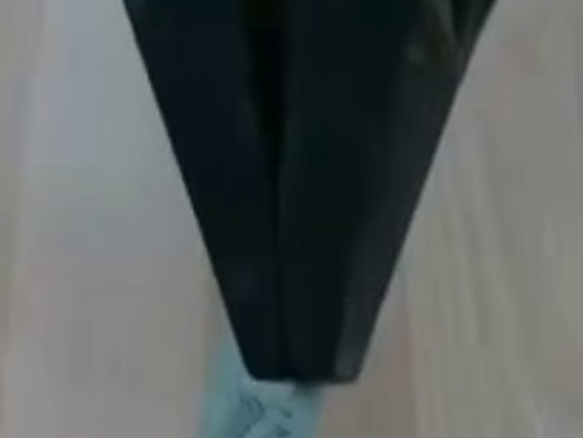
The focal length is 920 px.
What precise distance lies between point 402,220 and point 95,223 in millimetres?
141

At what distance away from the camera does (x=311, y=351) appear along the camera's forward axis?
8.7 cm

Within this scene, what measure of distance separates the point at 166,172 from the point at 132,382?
0.055 meters

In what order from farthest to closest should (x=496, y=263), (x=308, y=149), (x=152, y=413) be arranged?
(x=496, y=263) → (x=152, y=413) → (x=308, y=149)

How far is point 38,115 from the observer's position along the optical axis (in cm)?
23.2

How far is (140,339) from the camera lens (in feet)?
0.682

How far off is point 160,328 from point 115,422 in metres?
0.024

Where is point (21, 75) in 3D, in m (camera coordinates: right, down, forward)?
(-0.070, -0.037, 0.236)

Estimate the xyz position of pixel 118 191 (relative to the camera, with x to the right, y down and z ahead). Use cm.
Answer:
(-4.3, -0.7, 22.4)

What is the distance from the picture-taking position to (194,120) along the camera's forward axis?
8.8 centimetres

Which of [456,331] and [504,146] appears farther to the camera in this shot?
[504,146]

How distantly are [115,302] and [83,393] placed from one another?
23 millimetres

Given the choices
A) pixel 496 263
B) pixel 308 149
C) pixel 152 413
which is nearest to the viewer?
pixel 308 149

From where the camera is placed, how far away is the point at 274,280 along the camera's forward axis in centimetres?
8.6

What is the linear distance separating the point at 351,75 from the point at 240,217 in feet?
0.053

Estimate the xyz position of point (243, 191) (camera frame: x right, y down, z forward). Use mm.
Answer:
(-5, -2, 87)

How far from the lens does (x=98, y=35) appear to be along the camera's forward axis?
0.800 feet

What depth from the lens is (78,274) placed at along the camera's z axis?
21.4 cm

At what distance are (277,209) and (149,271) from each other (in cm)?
13.4

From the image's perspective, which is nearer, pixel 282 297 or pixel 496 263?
pixel 282 297

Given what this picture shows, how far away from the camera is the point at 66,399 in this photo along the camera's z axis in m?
0.199

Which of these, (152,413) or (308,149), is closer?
(308,149)

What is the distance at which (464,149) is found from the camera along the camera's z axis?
24.1 cm
